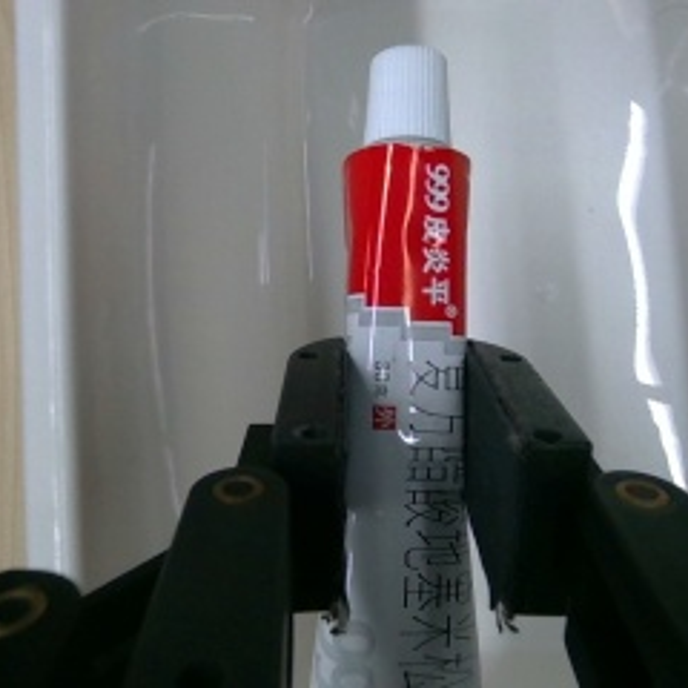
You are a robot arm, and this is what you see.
Not the length, the width: how wide is the white cap, in millimetres? Answer: 13 millimetres
Could you work out the distance between the red-and-white ointment tube @ (402,640) and the white cap @ (405,98), in millimetres? Answer: 88 millimetres
Camera distance of the red-and-white ointment tube, in millimetres? Answer: 90 millimetres
